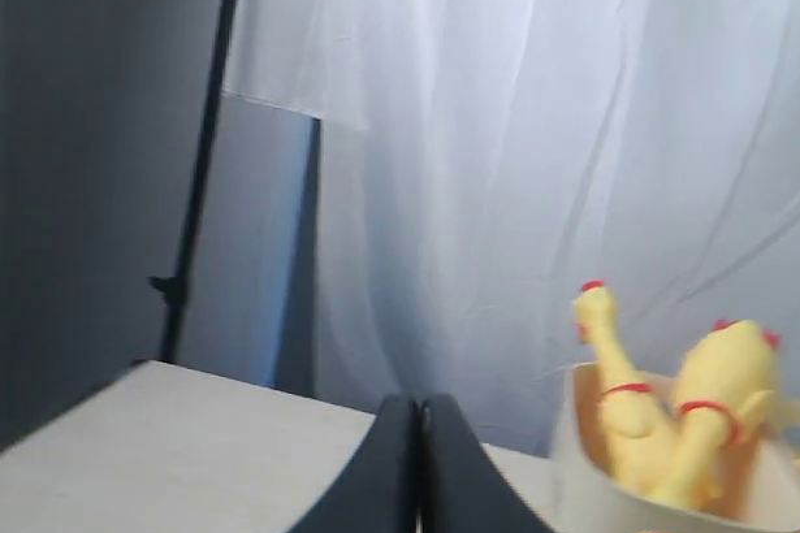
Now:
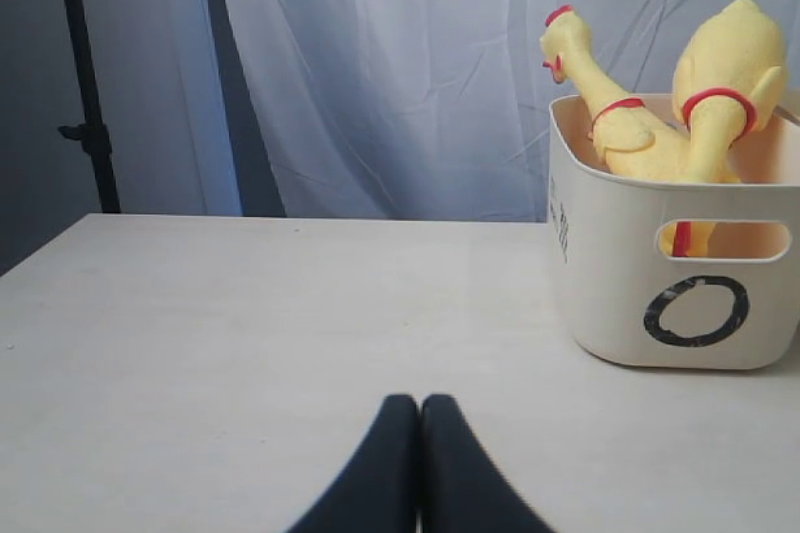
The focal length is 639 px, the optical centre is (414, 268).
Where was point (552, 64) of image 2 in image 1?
[579, 326]
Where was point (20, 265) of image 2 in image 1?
[88, 403]
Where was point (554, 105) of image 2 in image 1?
[574, 370]
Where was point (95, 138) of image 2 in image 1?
[178, 290]
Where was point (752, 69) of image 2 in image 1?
[743, 390]
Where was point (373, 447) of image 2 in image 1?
on the gripper
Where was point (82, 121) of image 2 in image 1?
[172, 275]
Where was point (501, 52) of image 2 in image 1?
[537, 294]
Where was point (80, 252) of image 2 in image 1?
[140, 400]
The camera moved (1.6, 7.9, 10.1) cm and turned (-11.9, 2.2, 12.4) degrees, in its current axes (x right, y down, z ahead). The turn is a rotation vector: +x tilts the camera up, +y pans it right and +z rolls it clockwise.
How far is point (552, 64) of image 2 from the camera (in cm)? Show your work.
Same point in image 1: (579, 326)
Lens distortion: small
With the camera's turn undone = (579, 326) rotated by (11.9, -2.2, -12.4) degrees = (549, 160)
Disparity in y = 160 - 64 = 96 px
Pixels from centre = 160 - 268 = -108 px
Depth = (focal length × move down - pixels from centre × move ahead) / disparity = (639 × 7.9 - (-108) × 10.1) / 96 = (5048.1 - (-1090.8)) / 96 = 6138.9 / 96 = 63.9 cm
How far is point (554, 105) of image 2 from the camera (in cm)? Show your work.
Same point in image 1: (574, 370)
Lens distortion: small
With the camera's turn undone = (574, 370) rotated by (11.9, -2.2, -12.4) degrees = (551, 204)
Disparity in y = 204 - 105 = 99 px
Pixels from centre = 204 - 268 = -64 px
Depth = (focal length × move down - pixels from centre × move ahead) / disparity = (639 × 7.9 - (-64) × 10.1) / 99 = (5048.1 - (-646.4)) / 99 = 5694.5 / 99 = 57.5 cm
